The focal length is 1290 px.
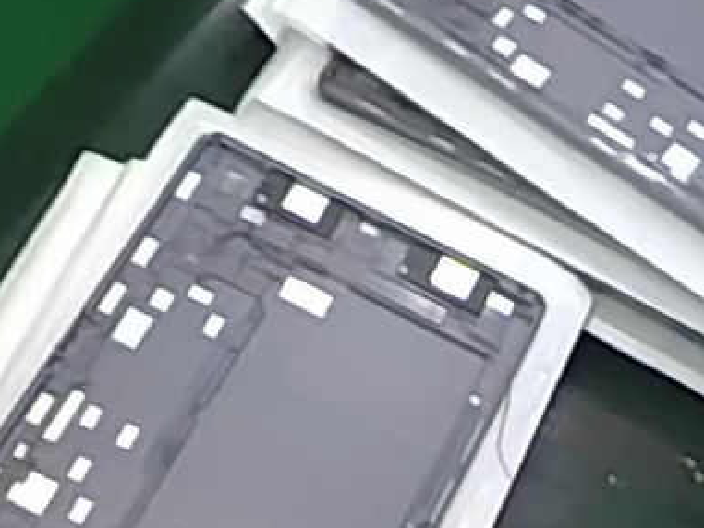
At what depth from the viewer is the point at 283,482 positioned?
0.51 m

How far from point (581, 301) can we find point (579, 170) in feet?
0.20

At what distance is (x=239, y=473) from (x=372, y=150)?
163mm

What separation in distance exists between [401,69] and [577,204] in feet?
0.33

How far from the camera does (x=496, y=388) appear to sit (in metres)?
0.53

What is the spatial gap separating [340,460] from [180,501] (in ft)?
0.21

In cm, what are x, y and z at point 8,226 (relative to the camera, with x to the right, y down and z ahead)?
(-15.6, -1.7, 59.0)

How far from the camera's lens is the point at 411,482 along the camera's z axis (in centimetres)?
50.7

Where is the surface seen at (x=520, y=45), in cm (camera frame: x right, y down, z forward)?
(7.6, -9.9, 59.3)

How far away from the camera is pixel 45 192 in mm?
596

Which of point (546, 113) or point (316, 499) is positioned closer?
point (316, 499)

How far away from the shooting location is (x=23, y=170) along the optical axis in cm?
60.6

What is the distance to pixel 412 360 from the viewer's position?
0.53 metres

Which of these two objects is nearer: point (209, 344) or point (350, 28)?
point (209, 344)

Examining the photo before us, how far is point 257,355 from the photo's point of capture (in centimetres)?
52.8

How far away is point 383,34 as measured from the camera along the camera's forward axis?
23.43 inches

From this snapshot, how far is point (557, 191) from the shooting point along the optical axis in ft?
1.87

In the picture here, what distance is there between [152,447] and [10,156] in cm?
18.4

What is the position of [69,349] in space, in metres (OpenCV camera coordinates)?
(-0.113, 0.035, 0.517)

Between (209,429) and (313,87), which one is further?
(313,87)

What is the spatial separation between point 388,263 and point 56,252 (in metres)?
0.15
